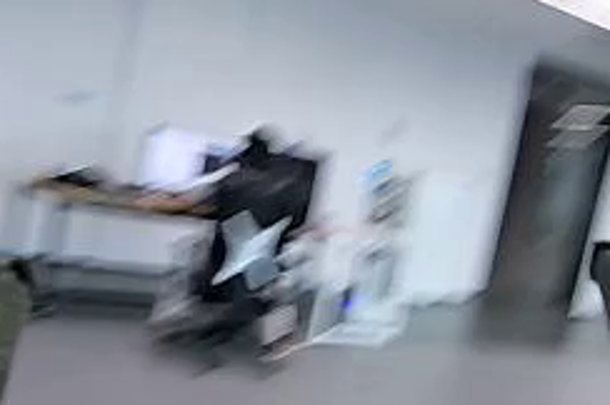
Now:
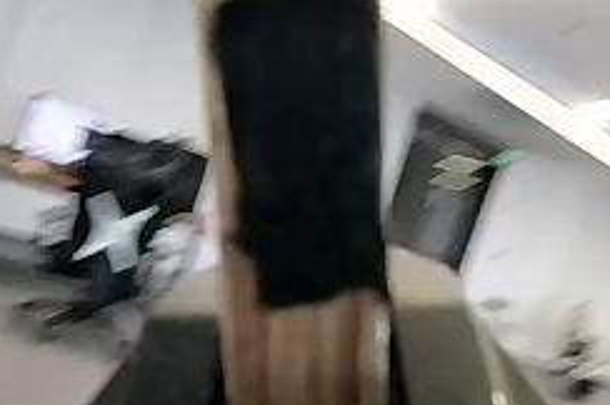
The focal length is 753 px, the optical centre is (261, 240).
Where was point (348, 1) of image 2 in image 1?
moved
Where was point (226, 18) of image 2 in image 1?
moved
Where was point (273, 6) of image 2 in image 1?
moved
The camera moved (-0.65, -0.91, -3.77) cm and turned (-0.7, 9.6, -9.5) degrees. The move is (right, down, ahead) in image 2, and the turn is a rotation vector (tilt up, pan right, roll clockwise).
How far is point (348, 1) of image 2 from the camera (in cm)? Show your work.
In image 1: it moved, so can't triangulate
Depth by eye ≈ 5.8 cm
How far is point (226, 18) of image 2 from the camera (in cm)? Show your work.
In image 1: it moved, so can't triangulate
Depth by eye ≈ 5.8 cm
